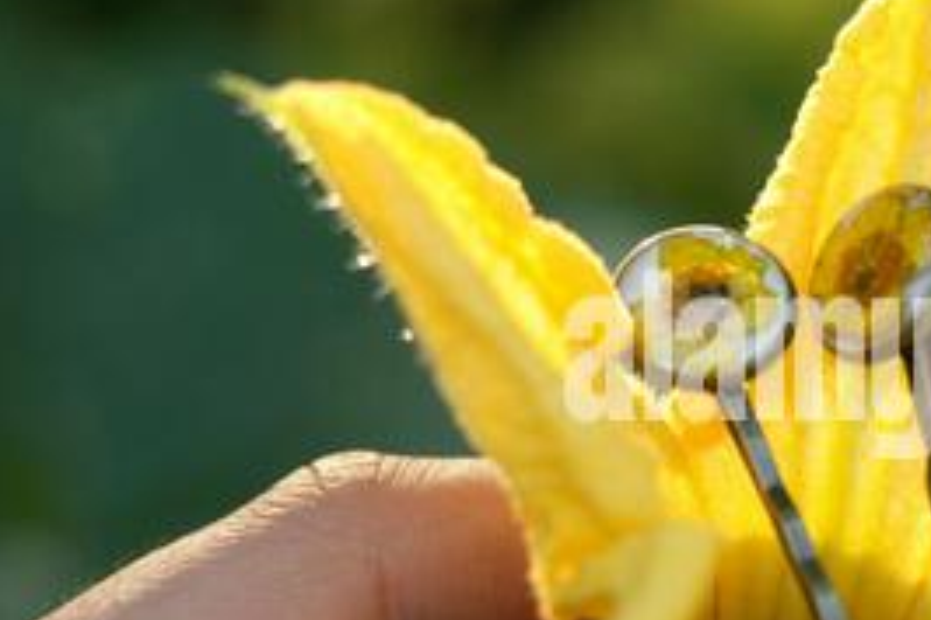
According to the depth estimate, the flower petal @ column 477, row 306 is 27.5 centimeters from the camera.
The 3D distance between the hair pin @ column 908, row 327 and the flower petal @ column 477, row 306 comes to 4.3 centimeters.
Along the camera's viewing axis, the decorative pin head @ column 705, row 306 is 29.7 centimeters out.
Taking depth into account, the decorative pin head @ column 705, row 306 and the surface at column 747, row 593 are 2.9 centimeters apart.
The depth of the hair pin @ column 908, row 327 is 30.3 centimeters.
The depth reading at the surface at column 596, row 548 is 28.0 centimeters.
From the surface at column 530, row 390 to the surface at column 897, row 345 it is 4.0 centimeters.
